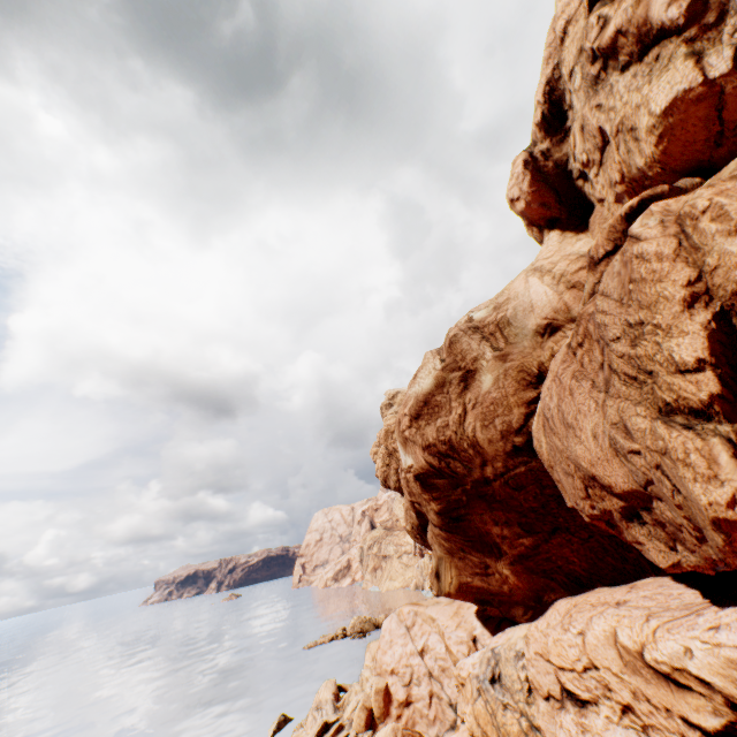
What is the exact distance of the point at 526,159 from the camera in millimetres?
16875

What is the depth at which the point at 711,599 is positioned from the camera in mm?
11984

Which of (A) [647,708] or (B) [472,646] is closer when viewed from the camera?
(A) [647,708]

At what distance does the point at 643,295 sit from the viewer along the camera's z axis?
816 centimetres

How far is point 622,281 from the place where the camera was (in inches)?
364

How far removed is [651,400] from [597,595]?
39.3ft

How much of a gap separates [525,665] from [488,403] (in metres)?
13.0

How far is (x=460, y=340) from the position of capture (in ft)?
61.1

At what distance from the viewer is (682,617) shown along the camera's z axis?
11.0 m

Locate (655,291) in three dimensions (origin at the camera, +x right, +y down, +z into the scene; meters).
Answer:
(6.05, -1.61, 7.76)

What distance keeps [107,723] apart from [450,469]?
64615 millimetres

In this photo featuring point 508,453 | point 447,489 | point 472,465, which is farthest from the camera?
point 447,489

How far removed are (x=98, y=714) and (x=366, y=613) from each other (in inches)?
1840

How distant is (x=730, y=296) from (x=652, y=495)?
17.8 feet

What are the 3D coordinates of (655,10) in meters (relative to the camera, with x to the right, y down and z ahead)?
(7.61, -9.48, 9.77)

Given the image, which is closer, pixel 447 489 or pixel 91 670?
pixel 447 489

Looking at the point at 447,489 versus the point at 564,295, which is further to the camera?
the point at 447,489

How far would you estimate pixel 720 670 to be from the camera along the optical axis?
372 inches

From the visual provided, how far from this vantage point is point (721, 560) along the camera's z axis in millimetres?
8492

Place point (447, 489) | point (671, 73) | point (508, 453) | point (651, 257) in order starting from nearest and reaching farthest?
1. point (651, 257)
2. point (671, 73)
3. point (508, 453)
4. point (447, 489)

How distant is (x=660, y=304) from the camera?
7.67m

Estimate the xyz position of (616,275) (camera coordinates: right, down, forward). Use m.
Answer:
(6.38, -2.38, 9.48)

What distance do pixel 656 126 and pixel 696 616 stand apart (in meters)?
14.0
